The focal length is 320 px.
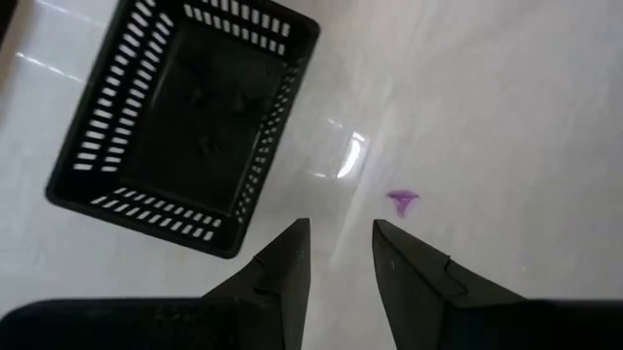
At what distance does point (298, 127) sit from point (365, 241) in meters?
0.107

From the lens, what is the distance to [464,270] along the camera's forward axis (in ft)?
0.228

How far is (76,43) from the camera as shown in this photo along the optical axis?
224mm

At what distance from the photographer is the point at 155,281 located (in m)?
0.237

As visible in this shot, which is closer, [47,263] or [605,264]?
[47,263]

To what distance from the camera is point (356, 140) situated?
0.835 ft

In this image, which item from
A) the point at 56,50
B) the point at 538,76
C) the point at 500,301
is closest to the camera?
the point at 500,301

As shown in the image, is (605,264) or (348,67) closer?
(348,67)

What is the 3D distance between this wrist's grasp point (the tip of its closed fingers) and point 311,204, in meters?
0.142

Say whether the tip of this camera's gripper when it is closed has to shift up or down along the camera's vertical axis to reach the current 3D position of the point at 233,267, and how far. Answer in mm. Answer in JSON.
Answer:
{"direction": "down", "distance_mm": 51}

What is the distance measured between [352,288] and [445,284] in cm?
20.7

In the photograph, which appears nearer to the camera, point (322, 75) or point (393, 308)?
point (393, 308)

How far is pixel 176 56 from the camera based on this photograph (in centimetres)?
22.8

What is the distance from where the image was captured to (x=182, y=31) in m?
0.228

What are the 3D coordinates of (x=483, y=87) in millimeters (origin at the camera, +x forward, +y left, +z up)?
(268, -145, 78)

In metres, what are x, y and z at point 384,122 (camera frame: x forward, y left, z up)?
(0.257, -0.057, 0.046)

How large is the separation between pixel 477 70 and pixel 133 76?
265 millimetres

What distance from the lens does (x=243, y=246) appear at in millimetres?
245

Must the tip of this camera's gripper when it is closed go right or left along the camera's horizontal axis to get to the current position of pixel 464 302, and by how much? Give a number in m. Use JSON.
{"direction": "right", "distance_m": 0.017}

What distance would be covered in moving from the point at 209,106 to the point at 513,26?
0.264m

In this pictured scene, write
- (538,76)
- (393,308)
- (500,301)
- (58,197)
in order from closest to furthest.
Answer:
(500,301) < (393,308) < (58,197) < (538,76)

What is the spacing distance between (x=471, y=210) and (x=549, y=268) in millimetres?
96

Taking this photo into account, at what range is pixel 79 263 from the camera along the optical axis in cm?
22.9

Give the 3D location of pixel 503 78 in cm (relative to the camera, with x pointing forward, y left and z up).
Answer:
(27.0, -16.4, 8.7)

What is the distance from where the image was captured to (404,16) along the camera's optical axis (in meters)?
0.256

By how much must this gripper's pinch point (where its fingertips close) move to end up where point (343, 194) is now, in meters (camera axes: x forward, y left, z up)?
(0.145, -0.013, 0.006)

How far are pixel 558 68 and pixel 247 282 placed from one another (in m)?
0.335
